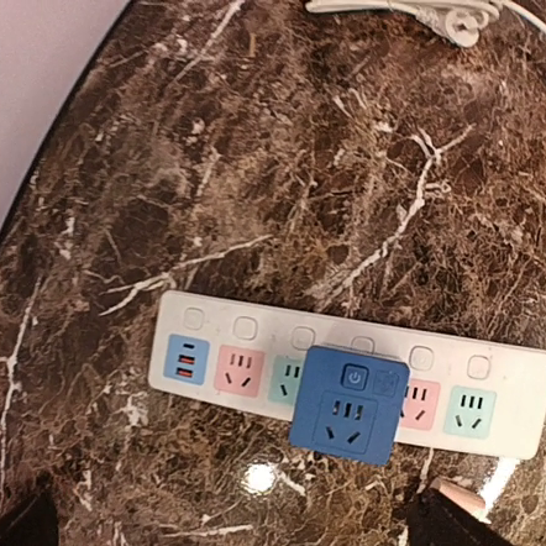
### In the camera view, which horizontal direction from the plug at (x=350, y=402) is the gripper in?
left

### Express, in the camera's frame, the shift needed to bring the plug at (x=350, y=402) to the location of the long white power strip at (x=226, y=352): left/right, up/down, forward/back.
left by 7 centimeters, then up by 2 centimeters, then forward by 9 centimeters

